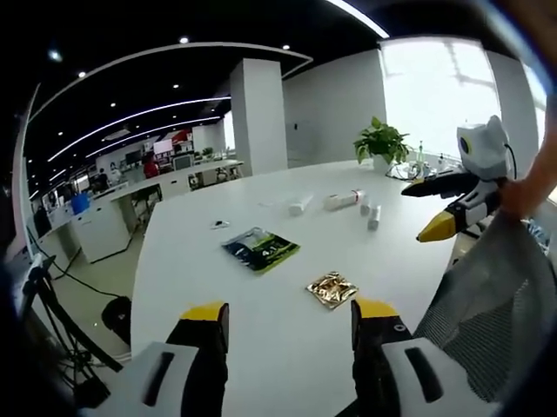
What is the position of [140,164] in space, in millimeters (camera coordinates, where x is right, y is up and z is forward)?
(-3858, 1456, 3521)

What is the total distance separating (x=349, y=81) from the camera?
2.229m

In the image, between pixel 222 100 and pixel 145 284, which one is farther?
pixel 222 100

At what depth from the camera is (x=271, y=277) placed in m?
0.312

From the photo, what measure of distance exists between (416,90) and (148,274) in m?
3.010

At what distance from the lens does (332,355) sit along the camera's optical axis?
170mm

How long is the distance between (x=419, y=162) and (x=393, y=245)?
1.027m

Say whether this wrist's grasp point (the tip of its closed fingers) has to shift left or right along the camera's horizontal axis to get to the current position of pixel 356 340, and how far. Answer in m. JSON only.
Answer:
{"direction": "right", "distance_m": 0.037}

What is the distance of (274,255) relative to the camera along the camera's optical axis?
1.210 ft

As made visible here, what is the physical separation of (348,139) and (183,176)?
99.80 inches

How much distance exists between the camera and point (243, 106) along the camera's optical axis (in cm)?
243.8

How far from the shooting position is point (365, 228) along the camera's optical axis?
0.445m

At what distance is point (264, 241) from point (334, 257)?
0.164 metres

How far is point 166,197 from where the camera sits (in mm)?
1927

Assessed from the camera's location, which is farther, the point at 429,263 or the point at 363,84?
the point at 363,84

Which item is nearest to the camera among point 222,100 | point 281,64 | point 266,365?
point 266,365

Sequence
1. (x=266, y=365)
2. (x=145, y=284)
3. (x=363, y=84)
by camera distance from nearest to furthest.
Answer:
(x=266, y=365) < (x=145, y=284) < (x=363, y=84)

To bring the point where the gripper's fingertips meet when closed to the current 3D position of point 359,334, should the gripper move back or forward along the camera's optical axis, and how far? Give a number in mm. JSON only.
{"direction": "back", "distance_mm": 58}

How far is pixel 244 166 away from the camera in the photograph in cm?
294.2

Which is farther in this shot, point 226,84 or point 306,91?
point 226,84

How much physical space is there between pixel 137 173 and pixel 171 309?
4.581 meters

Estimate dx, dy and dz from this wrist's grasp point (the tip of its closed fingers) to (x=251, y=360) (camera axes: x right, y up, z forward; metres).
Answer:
(-0.040, -0.119, 0.046)

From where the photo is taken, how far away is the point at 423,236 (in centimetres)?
15.8

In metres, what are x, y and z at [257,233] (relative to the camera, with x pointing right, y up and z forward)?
(-0.076, -0.033, 0.456)

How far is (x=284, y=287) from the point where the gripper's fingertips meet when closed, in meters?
0.176

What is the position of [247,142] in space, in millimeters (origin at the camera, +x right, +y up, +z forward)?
(-624, 1220, 2651)

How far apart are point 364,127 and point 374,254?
8.945ft
